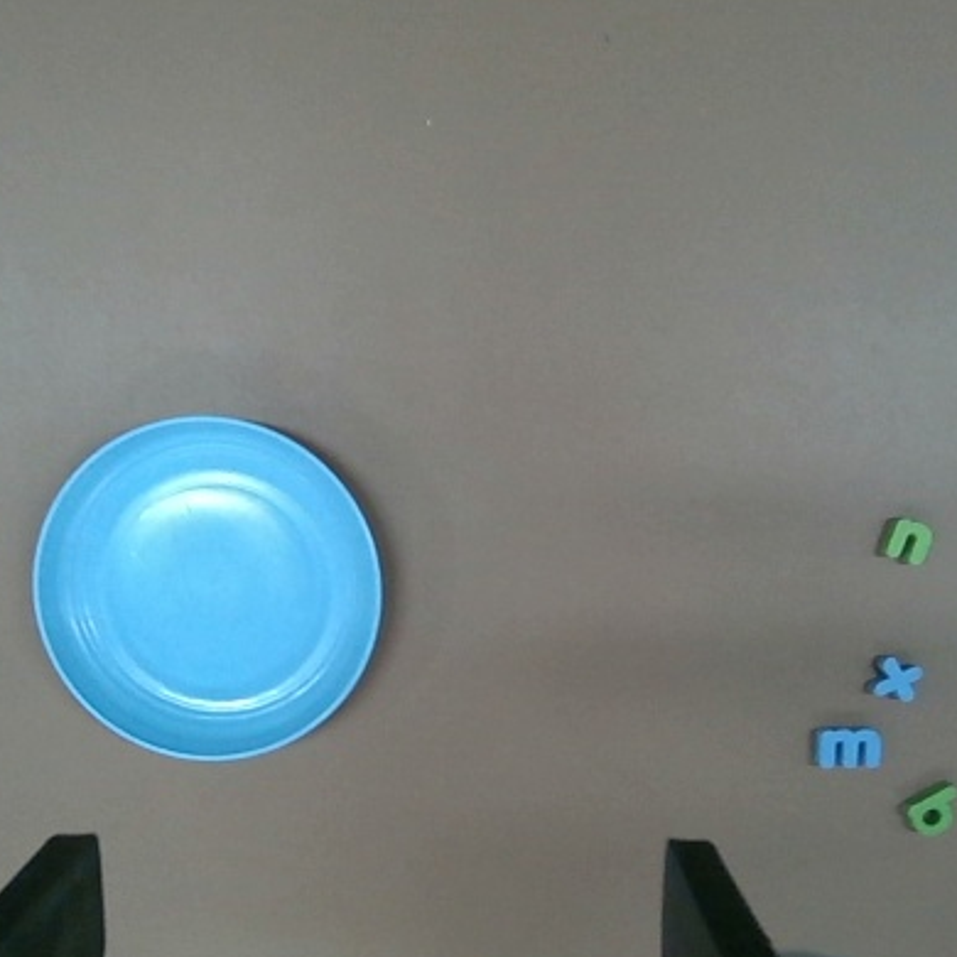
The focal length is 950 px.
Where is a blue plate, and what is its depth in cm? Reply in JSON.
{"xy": [207, 565], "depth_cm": 56.1}
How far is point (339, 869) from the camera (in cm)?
58.8
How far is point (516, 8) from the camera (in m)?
0.527
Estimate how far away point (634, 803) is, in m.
0.582
